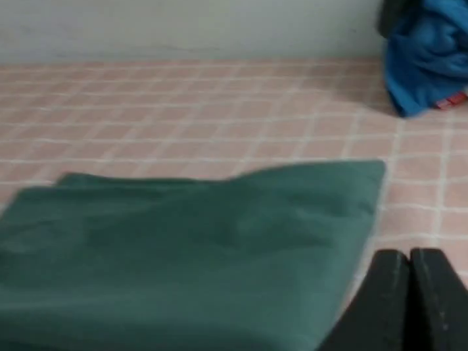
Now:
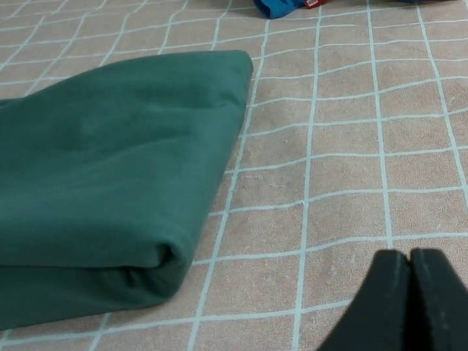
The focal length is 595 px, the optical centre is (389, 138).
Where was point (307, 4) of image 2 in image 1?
[439, 105]
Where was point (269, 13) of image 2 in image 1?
[403, 113]
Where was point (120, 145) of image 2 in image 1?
[269, 245]
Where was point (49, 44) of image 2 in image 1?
[211, 124]
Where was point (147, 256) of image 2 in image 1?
out of view
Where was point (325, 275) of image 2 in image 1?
out of view
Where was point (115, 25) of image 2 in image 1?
[267, 111]
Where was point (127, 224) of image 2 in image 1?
[274, 334]
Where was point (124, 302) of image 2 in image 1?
out of view
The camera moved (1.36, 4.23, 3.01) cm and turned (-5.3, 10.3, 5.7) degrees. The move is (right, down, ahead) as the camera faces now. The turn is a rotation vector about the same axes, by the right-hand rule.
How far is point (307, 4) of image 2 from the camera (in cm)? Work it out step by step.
Same point in image 1: (439, 105)
Lens distortion: small
Corrected for the turn = (439, 105) rotated by (5.3, -10.3, -5.7) degrees = (325, 50)
Parallax in y = 50 - 4 = 46 px
Pixels from centre = 50 - 138 = -88 px
Depth = (focal length · move down - pixels from centre · move ahead) / parallax = (595 · 4.23 - (-88) · 3.01) / 46 = (2516.85 - (-264.88)) / 46 = 2781.73 / 46 = 60.5 cm
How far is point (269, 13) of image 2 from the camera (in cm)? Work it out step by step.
Same point in image 1: (403, 113)
Lens distortion: small
Corrected for the turn = (403, 113) rotated by (5.3, -10.3, -5.7) degrees = (290, 61)
Parallax in y = 61 - 13 = 48 px
Pixels from centre = 61 - 138 = -77 px
Depth = (focal length · move down - pixels from centre · move ahead) / parallax = (595 · 4.23 - (-77) · 3.01) / 48 = (2516.85 - (-231.77)) / 48 = 2748.62 / 48 = 57.3 cm
